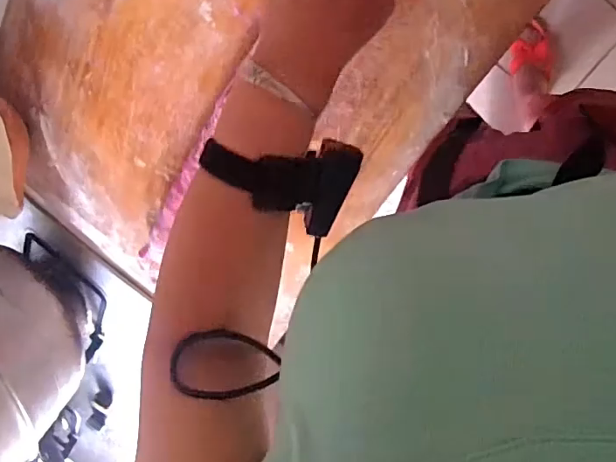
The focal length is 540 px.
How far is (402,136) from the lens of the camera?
1.711ft

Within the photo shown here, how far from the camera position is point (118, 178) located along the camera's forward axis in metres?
0.677

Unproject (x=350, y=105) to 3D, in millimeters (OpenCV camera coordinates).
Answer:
(39, -125, 523)

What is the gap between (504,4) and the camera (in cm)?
42.8

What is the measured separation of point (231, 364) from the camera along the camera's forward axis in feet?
1.196

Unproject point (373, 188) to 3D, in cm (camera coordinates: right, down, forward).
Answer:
(6.8, -4.5, 56.2)

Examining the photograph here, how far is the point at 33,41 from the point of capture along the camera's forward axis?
0.631 metres

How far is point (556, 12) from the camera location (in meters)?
1.137

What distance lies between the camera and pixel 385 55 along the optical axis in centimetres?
48.4

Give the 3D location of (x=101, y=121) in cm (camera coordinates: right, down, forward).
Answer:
(-27.1, -14.3, 65.0)

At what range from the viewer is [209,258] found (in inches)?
13.97

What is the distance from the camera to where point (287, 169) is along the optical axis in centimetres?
36.0
